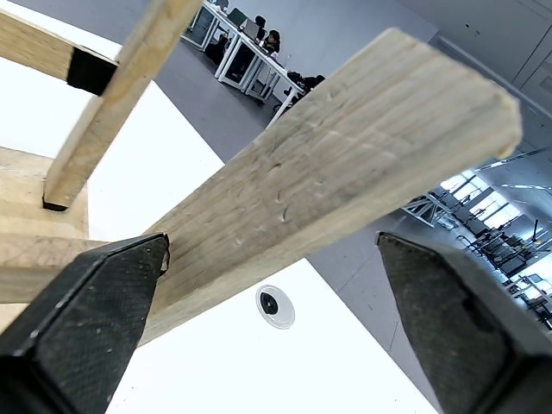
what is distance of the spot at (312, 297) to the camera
Around 0.38 metres.
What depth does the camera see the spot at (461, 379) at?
Around 0.06 metres.
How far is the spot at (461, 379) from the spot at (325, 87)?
Around 0.09 metres.
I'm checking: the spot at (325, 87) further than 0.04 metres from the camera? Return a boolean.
True
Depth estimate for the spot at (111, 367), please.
Around 0.07 metres.
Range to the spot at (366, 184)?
Around 0.07 metres.
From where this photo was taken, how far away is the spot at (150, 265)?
Around 0.09 metres.
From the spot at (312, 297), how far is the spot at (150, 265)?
Around 0.32 metres.
